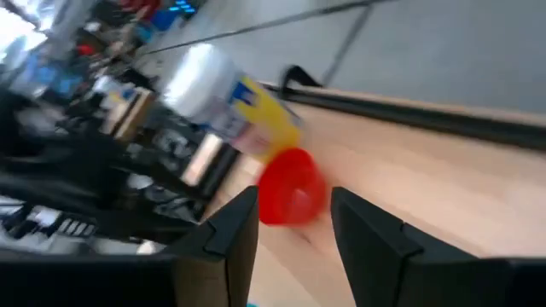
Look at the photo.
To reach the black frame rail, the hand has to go right.
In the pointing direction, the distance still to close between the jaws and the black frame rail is 0.150 m.
